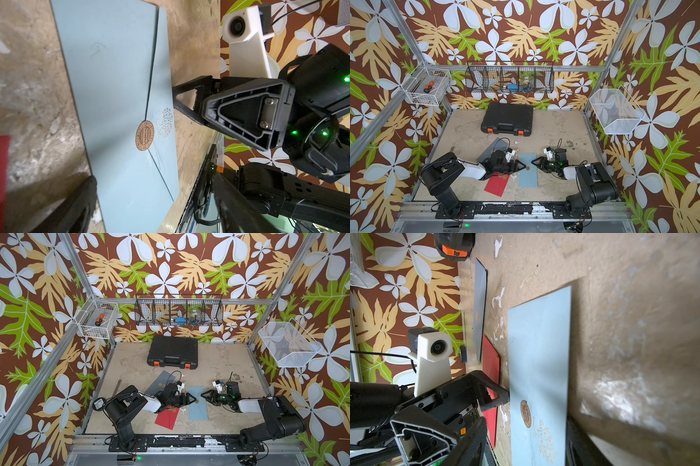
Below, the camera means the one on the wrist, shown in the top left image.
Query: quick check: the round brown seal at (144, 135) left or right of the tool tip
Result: Left, as far as I can tell.
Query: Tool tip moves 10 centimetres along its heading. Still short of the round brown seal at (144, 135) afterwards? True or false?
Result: false
